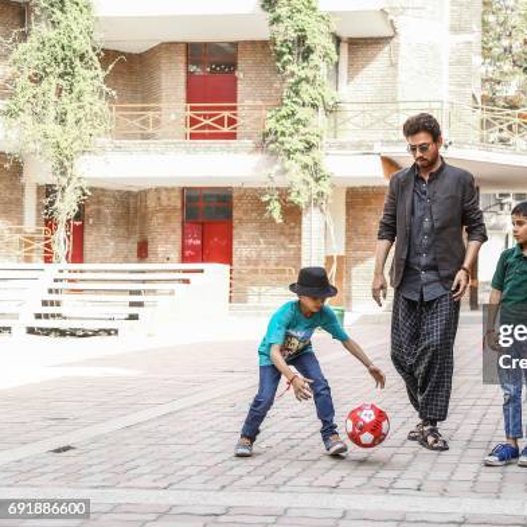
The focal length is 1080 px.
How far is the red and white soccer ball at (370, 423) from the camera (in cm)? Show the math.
Opposite edges: (367, 403), (367, 448)
True span ≈ 25.6 cm
Span in the image = 448 − 403 = 45 px
Distance from the camera = focal length × true span ÷ span in the image = 1080 × 25.6 ÷ 45 = 614.4 cm
